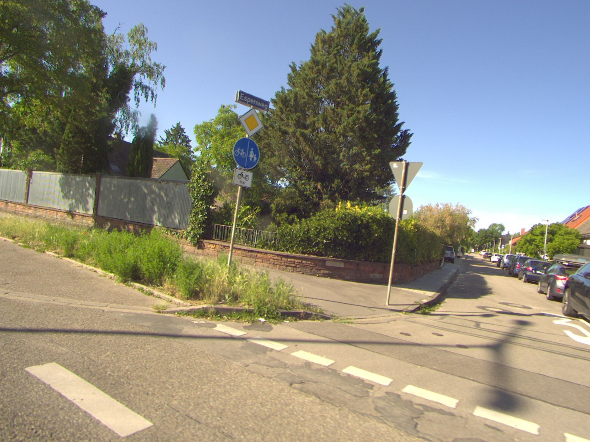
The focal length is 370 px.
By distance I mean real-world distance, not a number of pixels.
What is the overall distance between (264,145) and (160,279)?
67.7 ft

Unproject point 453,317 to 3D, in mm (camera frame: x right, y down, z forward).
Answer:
(3783, 2202, 8586)

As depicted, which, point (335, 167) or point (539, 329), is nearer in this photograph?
point (539, 329)

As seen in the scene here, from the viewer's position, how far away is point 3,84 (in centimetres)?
1288

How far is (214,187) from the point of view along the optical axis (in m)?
11.4

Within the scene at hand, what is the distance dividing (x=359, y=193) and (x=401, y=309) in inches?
744

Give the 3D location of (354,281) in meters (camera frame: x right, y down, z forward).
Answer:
(1.74, 1.69, 10.65)

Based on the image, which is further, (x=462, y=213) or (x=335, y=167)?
(x=462, y=213)

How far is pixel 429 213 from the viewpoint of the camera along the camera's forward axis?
41.4 meters

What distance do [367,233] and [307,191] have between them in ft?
53.9

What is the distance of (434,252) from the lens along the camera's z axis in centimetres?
2008

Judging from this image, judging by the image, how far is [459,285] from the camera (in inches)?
649

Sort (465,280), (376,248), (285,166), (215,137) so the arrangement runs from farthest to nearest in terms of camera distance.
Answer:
(215,137)
(285,166)
(465,280)
(376,248)

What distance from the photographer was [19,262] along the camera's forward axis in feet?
25.3

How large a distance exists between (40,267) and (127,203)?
6.83 metres

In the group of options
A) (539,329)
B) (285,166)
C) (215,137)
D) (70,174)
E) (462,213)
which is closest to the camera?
(539,329)

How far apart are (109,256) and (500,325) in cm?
837

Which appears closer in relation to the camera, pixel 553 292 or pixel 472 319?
pixel 472 319

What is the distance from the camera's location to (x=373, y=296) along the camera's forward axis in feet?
30.3

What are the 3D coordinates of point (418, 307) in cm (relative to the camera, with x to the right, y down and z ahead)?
(297, 200, 869)

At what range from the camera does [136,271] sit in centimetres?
729

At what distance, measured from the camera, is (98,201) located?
1522 cm

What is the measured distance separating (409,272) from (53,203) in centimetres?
1592
